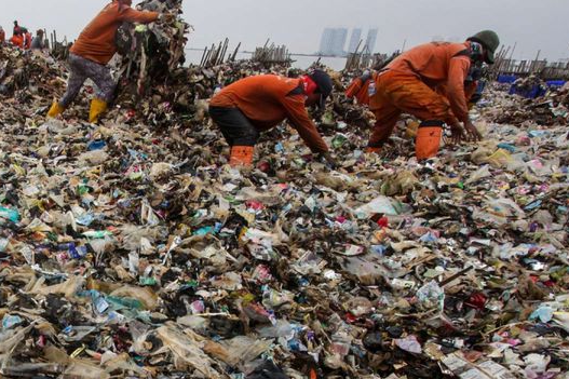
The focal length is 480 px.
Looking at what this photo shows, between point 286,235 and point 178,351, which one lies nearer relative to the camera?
point 178,351

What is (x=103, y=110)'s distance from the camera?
5.54m

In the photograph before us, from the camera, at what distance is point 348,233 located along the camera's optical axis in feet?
10.6

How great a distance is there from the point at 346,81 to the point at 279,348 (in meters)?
9.12

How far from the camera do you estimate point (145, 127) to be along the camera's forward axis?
5.36 meters

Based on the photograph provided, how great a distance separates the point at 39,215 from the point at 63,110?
129 inches

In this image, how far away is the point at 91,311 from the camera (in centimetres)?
205

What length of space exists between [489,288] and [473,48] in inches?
116

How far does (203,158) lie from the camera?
461 centimetres

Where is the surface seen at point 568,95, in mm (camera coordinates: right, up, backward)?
(4175, 1393, -7417)

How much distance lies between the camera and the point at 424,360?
2192 mm

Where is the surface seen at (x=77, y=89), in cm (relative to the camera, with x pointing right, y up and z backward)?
(-251, 122, -559)

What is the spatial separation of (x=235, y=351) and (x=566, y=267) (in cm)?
198

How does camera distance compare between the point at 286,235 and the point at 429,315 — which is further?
the point at 286,235

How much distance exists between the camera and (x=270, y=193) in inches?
150

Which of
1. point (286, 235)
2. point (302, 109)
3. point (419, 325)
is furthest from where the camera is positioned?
point (302, 109)

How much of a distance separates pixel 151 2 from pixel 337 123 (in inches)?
112

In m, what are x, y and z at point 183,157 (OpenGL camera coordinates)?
(-1.01, 0.32, -4.66)

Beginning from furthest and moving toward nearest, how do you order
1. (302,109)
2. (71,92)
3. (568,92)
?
(568,92) → (71,92) → (302,109)

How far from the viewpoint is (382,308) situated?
255 cm

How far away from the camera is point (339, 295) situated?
8.59ft

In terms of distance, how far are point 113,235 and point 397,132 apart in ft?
13.8
